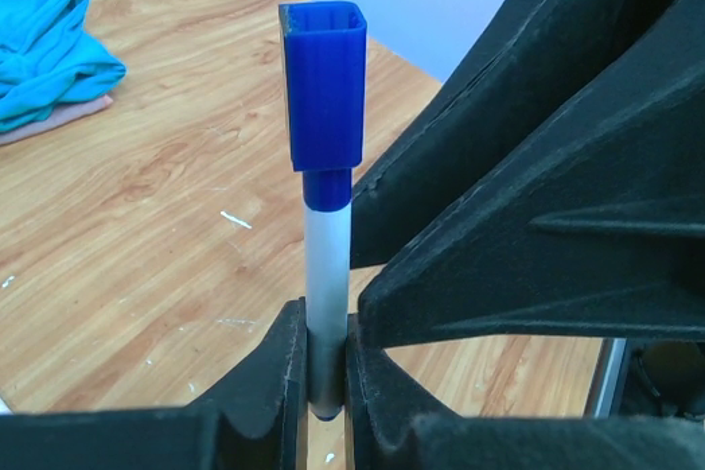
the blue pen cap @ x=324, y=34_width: 1.1 centimetres
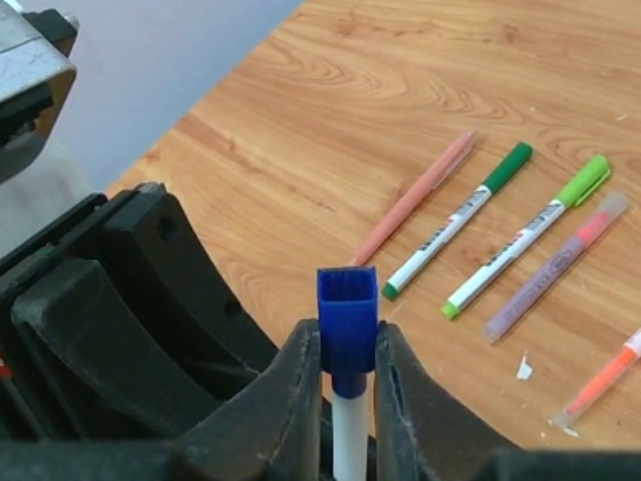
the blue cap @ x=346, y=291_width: 1.2 centimetres
